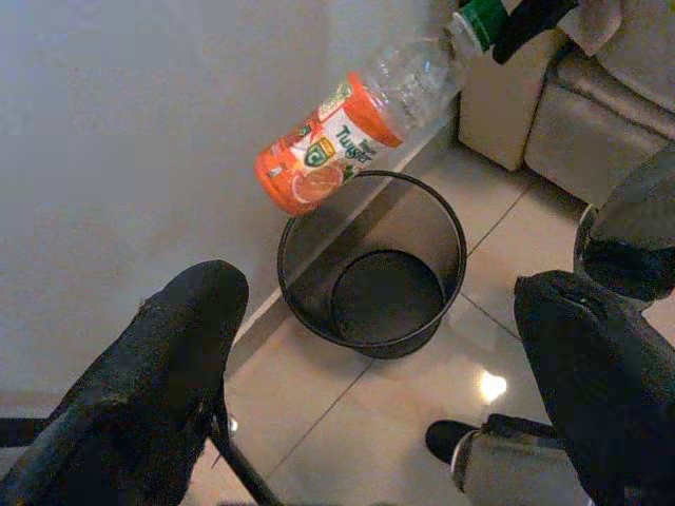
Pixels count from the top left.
For this image, is the camera closer to the spot at pixel (71, 250) or not, when compared with the beige sofa at pixel (621, 117)? (Y/N)
Y
For this image, is the camera closer to the bin at pixel (301, 311) or not, when compared with the spot at pixel (385, 82)? (Y/N)
N
For this image, is the camera closer to the spot at pixel (628, 468) or not, when compared with the spot at pixel (228, 483)? (Y/N)
Y
Roughly how far is the beige sofa at pixel (621, 117) from the bin at pixel (301, 311) in the actual scene, in millimetres? Tell me briefly.
About 522 mm apart.
If I'm looking through this camera, how far away is the spot at pixel (489, 196), in millimetres? Tell me briefly.
Roughly 853 mm from the viewpoint.
Compute the depth of the spot at pixel (242, 442) in camera coordinates. Give it in millimetres. Tell me briefly.
Looks like 777 mm.
How far does the camera sit from the spot at pixel (365, 432), in millimetres? Tell me briefly.
The depth is 748 mm.
I need the actual distance from the spot at pixel (228, 483) to the spot at pixel (489, 196), not the on-screen one. Give it in millimetres. Tell me briefly.
~687 mm
